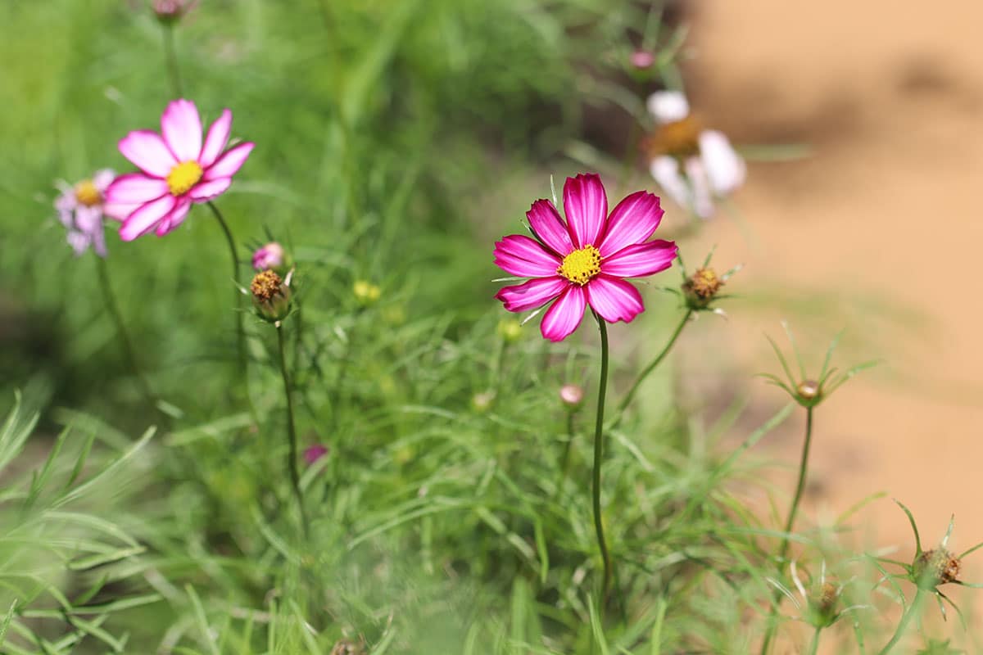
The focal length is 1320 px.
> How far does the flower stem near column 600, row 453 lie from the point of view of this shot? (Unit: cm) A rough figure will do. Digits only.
47
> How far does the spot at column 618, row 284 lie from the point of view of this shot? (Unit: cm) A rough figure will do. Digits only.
44
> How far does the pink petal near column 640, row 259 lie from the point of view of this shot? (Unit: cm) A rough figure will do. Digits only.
44
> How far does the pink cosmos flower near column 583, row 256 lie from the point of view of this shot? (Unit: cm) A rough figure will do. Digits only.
45
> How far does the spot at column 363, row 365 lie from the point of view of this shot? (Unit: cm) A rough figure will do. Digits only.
68
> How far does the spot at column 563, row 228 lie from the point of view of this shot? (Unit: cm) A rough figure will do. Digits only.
46
